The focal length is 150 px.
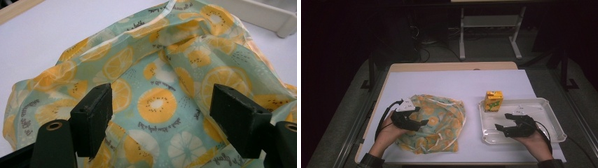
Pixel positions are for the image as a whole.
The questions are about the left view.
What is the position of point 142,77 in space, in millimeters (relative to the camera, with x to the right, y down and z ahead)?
(-8, -9, 209)

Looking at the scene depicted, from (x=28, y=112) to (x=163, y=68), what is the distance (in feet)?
0.514

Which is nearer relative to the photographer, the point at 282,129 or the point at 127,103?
the point at 282,129

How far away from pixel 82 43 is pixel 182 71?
0.396 ft

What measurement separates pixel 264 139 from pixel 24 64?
299mm

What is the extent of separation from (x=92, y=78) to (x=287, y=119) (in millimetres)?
181

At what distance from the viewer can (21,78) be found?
0.719 ft

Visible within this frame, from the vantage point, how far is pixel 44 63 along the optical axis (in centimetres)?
23.3

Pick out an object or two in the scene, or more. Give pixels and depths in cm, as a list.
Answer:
- bag (157,105): 19.0 cm

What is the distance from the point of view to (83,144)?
0.225 feet

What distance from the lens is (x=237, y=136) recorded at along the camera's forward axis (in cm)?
7.5

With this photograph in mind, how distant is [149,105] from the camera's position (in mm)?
190

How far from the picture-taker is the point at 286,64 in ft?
0.713

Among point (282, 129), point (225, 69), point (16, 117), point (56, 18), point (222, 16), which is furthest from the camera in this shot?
point (56, 18)

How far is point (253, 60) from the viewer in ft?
0.437

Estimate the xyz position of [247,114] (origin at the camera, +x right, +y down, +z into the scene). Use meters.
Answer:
(0.045, 0.013, 0.069)

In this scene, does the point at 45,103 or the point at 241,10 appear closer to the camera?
the point at 45,103

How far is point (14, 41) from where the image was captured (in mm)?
257
